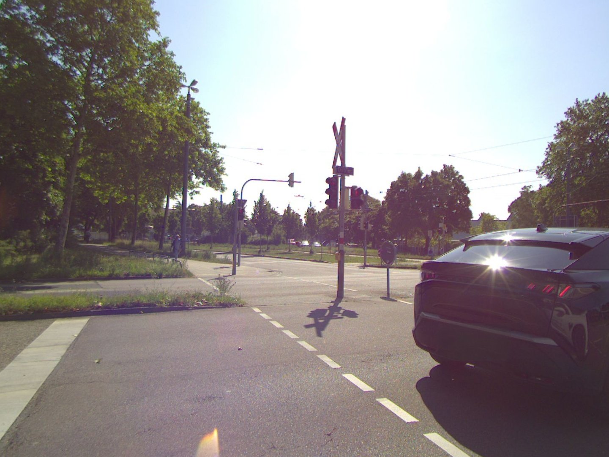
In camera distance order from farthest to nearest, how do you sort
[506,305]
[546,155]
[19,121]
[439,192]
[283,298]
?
[439,192] → [546,155] → [19,121] → [283,298] → [506,305]

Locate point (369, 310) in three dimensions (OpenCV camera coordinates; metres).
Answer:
(1.29, 1.59, 8.46)

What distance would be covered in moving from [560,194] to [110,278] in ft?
160

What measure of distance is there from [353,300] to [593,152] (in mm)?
49661

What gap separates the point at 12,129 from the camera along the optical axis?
19.9 meters

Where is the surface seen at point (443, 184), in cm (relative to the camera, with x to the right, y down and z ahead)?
(1935, -595, 6079)

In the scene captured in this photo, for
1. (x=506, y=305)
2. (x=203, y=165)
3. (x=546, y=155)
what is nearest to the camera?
(x=506, y=305)

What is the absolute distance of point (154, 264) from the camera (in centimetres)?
1623

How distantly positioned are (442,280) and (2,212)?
26066 mm

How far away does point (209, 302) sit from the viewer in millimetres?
8247

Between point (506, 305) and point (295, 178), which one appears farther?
point (295, 178)

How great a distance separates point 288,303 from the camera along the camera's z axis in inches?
344

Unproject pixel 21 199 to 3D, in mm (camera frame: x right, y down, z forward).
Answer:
(-16721, -1643, 23207)

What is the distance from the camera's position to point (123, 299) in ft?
24.5

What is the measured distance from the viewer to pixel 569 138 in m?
48.8

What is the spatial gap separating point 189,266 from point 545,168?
50.0 m

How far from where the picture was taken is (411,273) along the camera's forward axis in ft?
13.6

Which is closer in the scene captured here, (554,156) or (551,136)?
(554,156)

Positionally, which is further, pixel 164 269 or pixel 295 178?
pixel 295 178

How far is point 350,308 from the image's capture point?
860 cm

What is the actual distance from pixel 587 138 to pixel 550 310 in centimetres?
5524

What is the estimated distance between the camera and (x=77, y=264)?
1499 cm

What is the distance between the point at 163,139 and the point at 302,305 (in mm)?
17525
